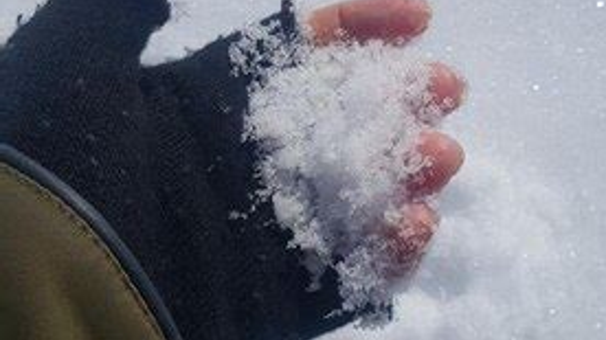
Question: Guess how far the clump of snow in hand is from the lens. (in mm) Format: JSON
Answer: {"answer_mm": 679}

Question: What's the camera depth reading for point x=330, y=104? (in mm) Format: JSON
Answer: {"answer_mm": 687}

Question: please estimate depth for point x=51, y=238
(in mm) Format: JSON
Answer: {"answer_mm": 610}

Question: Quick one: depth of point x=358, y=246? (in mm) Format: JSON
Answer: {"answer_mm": 684}

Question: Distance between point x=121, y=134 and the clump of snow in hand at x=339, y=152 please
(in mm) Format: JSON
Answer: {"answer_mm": 72}

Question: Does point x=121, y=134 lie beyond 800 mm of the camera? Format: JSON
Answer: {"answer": false}

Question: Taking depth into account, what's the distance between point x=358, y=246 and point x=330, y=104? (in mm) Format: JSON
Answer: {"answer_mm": 48}

